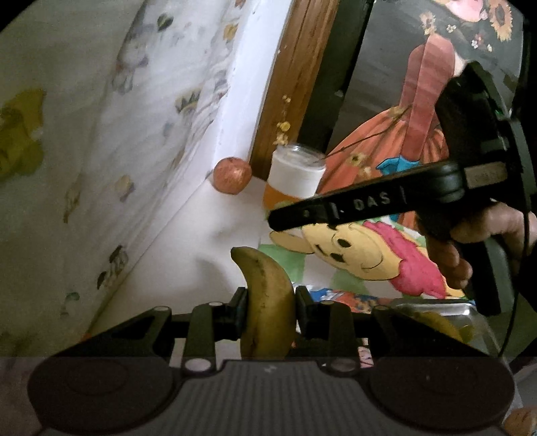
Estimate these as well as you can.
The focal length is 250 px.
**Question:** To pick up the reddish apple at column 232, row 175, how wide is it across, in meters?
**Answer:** Approx. 0.063 meters.

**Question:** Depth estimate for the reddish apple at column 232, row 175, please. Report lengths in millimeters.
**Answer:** Approx. 392 millimeters.

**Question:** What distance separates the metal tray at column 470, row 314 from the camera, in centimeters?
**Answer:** Approx. 27.8 centimeters.

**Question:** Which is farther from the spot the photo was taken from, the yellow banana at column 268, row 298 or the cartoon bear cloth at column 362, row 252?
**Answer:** The cartoon bear cloth.

